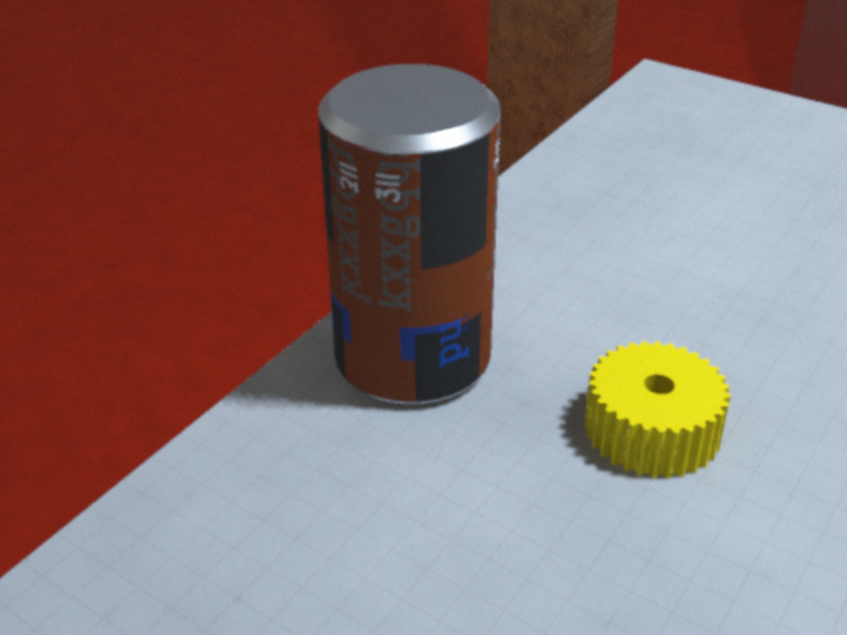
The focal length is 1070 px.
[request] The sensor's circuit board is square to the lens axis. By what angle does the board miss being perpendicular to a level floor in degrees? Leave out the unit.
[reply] 38
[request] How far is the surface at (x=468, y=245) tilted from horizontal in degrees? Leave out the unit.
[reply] 90
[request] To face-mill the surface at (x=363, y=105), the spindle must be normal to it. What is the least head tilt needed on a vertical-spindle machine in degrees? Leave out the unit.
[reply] 0
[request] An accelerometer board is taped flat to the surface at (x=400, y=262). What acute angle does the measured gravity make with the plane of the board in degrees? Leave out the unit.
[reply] 0
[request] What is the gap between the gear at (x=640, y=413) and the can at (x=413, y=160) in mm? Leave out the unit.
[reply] 44
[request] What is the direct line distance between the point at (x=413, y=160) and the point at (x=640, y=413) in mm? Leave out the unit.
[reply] 126
